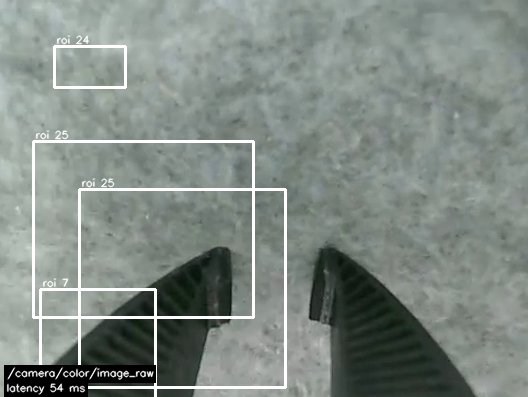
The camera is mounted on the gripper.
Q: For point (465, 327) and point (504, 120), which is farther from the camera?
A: point (465, 327)
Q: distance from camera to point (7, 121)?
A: 5.8 inches
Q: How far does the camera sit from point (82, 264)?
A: 6.3 inches
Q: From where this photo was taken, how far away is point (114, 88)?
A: 5.6 inches
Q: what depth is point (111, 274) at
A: 6.3 inches
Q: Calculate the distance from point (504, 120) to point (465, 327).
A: 2.7 inches
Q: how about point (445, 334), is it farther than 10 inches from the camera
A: nope
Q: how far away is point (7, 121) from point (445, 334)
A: 6.0 inches
